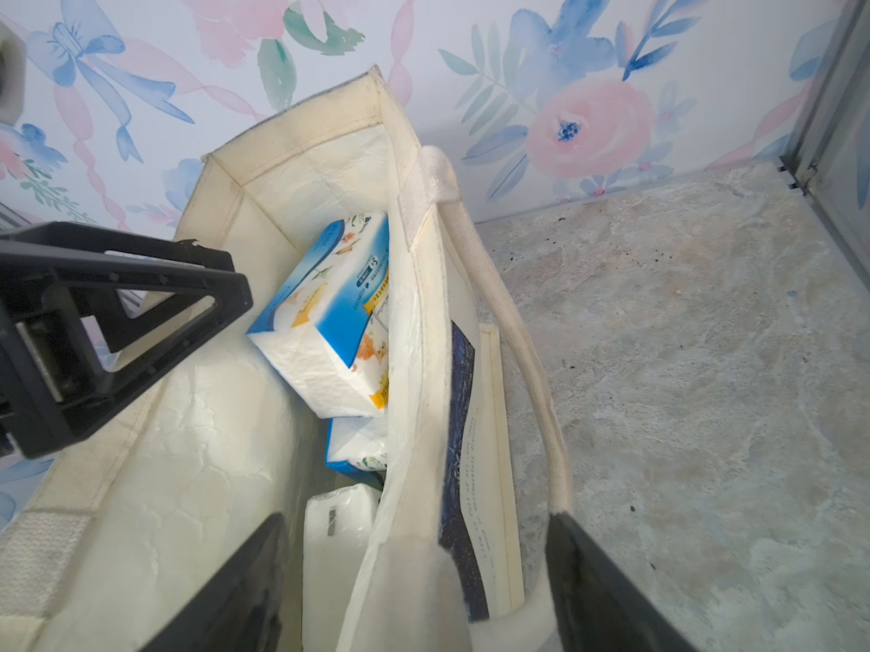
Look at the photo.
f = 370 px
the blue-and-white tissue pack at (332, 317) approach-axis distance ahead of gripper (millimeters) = 148
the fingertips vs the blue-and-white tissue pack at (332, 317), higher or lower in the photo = lower
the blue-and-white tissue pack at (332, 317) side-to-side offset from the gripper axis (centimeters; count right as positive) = -6
